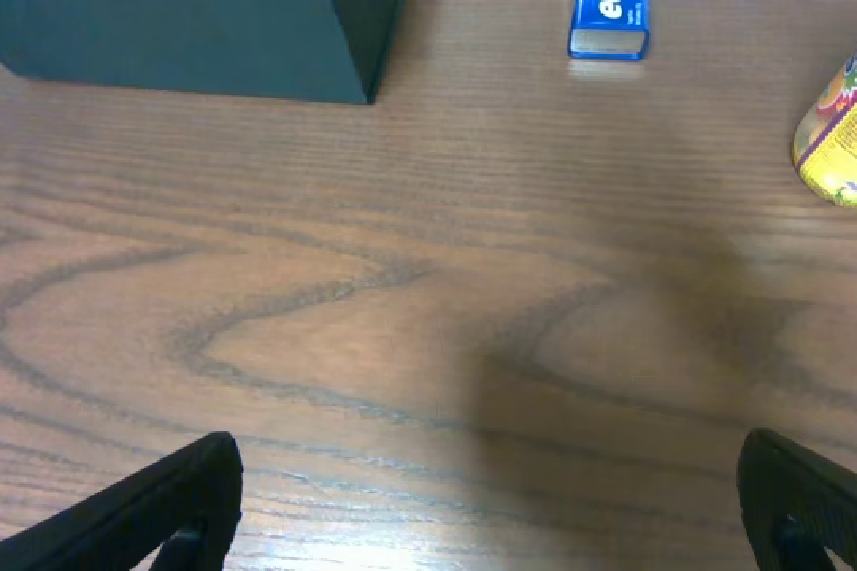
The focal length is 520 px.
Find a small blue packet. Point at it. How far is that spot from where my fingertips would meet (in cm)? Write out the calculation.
Where the fingertips would meet: at (481, 472), depth ≈ 9.5 cm
Small blue packet: at (608, 34), depth ≈ 25.0 cm
Ahead = object depth - fingertip depth = 25.0 - 9.5 = 15.5 cm
Right of the fingertips ≈ 6.2 cm
Down from the fingertips ≈ -15.7 cm
Straight-line distance = √(ahead² + right² + down²) = √(15.5² + 6.2² + (-15.7)²) = 22.9 cm
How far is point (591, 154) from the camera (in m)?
0.245
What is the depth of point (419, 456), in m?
0.196
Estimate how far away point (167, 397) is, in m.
0.209
